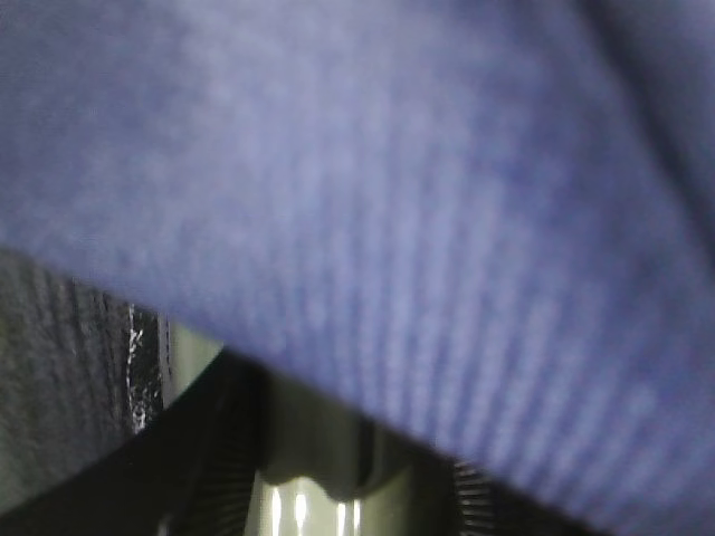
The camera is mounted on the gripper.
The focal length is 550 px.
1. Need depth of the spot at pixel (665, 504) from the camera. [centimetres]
around 6.0 cm
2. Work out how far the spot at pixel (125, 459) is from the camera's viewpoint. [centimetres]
around 7.2 cm
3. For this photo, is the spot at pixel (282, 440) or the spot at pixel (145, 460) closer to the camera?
the spot at pixel (145, 460)
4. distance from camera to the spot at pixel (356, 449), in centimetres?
around 9.0 cm
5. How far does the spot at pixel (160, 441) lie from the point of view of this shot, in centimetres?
around 7.6 cm
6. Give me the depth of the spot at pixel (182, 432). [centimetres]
around 7.8 cm
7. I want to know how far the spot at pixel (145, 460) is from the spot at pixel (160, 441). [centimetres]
around 0.5 cm
